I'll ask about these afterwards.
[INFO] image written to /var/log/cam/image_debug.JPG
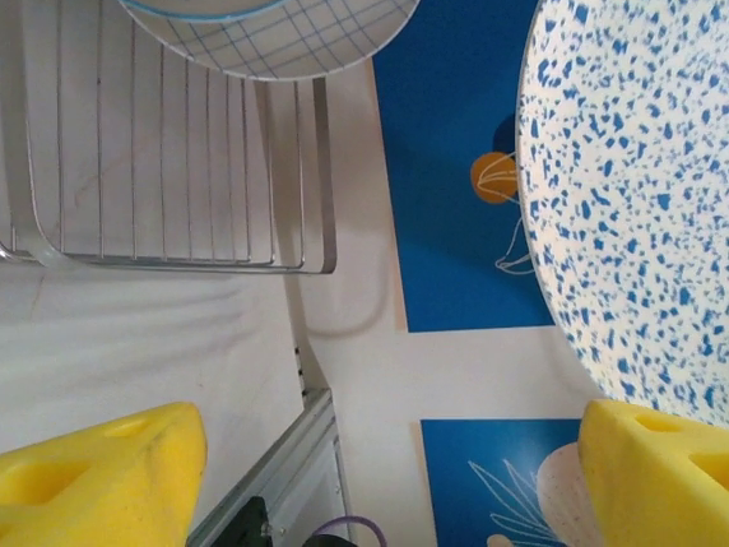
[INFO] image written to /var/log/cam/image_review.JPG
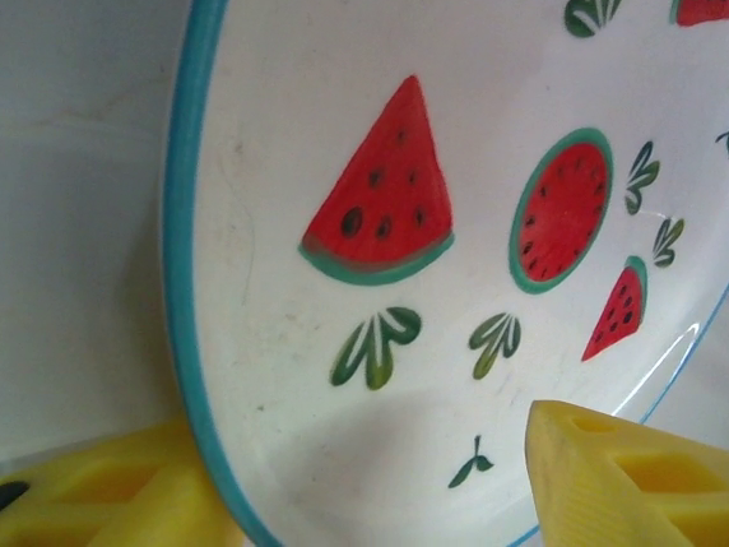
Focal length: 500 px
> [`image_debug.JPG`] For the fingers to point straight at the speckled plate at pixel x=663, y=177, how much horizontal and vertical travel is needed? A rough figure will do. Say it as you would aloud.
One hundred twenty-two millimetres right, then one millimetre up
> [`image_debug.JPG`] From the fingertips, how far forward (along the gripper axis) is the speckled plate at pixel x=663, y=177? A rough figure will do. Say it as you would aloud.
One hundred forty-three millimetres
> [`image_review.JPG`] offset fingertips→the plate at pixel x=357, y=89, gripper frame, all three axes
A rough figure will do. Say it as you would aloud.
Five millimetres left, then sixty millimetres up, then seven millimetres forward
